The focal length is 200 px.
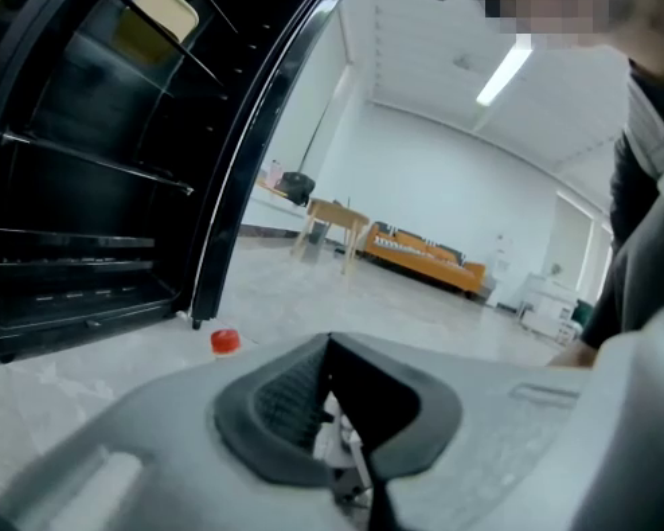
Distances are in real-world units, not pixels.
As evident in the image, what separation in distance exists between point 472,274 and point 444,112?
2.748 m

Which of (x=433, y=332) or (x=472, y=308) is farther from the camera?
(x=472, y=308)

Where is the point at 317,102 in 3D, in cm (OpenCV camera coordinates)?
(-14.2, -183.7, 184.4)

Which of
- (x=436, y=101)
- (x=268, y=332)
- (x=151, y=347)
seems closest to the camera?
(x=151, y=347)

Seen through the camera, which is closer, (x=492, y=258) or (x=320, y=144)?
(x=320, y=144)

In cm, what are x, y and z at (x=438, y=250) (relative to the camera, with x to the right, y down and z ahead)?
(168.0, -19.7, 300.3)

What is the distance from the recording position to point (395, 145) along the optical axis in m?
2.978

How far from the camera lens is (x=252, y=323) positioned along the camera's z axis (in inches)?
19.02

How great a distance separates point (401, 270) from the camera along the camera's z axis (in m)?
2.884

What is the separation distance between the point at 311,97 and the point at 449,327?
92.80 inches

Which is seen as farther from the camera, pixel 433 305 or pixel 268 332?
pixel 433 305

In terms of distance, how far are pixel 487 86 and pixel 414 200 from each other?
6.386ft

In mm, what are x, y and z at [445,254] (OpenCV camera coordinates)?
(1787, -130, 2988)

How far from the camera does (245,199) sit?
33.8cm

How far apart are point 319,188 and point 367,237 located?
3.012 feet

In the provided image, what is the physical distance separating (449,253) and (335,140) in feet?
7.990

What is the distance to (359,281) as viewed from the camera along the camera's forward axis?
1456mm

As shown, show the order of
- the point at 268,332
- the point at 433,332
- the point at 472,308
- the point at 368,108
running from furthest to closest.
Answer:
1. the point at 368,108
2. the point at 472,308
3. the point at 433,332
4. the point at 268,332

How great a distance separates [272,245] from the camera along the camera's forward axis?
61.01 inches

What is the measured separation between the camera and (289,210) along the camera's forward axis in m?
1.941

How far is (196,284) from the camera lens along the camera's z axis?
0.342m

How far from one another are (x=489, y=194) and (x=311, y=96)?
3.241 metres

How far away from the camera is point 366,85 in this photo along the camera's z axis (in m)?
2.446
